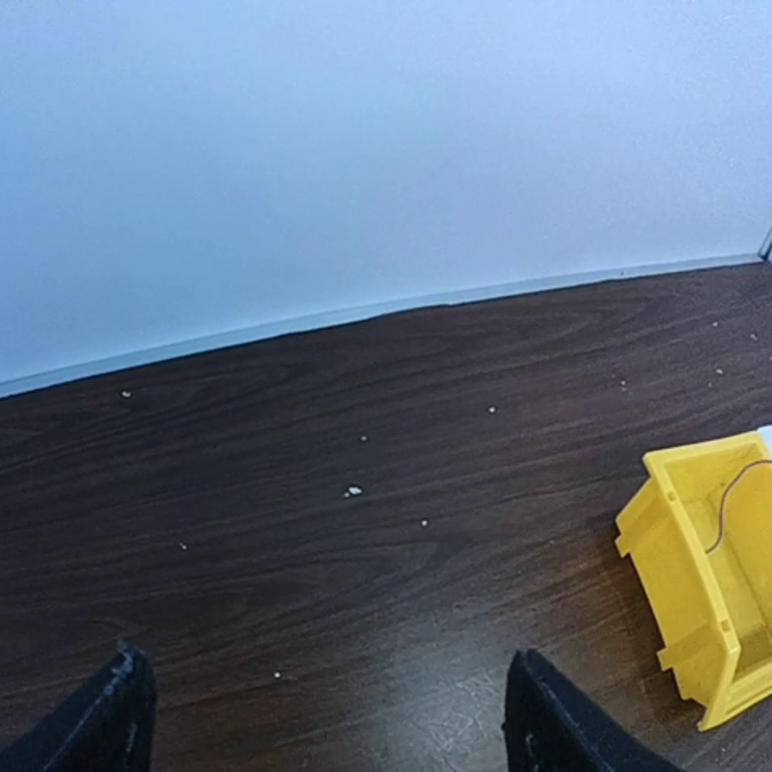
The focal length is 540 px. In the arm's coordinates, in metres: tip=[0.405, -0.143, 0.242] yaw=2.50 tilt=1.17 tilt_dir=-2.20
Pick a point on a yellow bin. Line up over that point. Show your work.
Yellow bin: pixel (748, 642)
Spot straight below the gripper: (333, 767)
Error right in the image ~ 0.305 m
Error up in the image ~ 0.044 m
Image right, in the arm's axes = (cos(yaw), sin(yaw)) = (cos(2.50), sin(2.50)) = (-0.801, 0.598)
Image up, in the arm's axes = (-sin(yaw), cos(yaw)) = (-0.598, -0.801)
Move = error right * image right + error up * image up = 0.305 * (-0.801, 0.598) + 0.044 * (-0.598, -0.801) = (-0.271, 0.147) m
Target = tip + move = (0.405, -0.143) + (-0.271, 0.147) = (0.134, 0.004) m
Length of the move = sqrt((-0.271)**2 + 0.147**2) = 0.308 m
Already lined up (within 0.02 m)? 0.308 >= 0.02, so no
